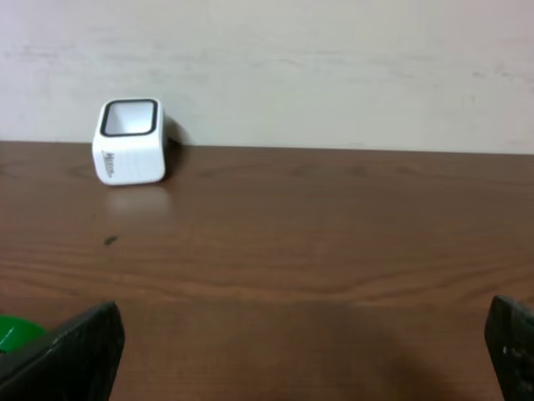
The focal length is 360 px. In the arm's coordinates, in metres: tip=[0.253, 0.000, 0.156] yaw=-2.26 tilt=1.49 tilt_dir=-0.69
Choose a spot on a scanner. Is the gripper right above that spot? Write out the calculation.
Scanner: at (131, 142)
Where the gripper would land: below the image
Error right in the image ≈ -0.219 m
Error up in the image ≈ 0.378 m
Image right, in the arm's axes = (cos(yaw), sin(yaw)) = (cos(-2.26), sin(-2.26)) = (-0.636, -0.772)
Image up, in the arm's axes = (-sin(yaw), cos(yaw)) = (0.772, -0.636)
Move = error right * image right + error up * image up = -0.219 * (-0.636, -0.772) + 0.378 * (0.772, -0.636) = (0.431, -0.071) m
Goal = tip + move = (0.253, 0.000) + (0.431, -0.071) = (0.684, -0.071) m
Length of the move = sqrt(0.431^2 + (-0.071)^2) = 0.437 m
Lined up (within 0.02 m)? 0.437 >= 0.02, so no
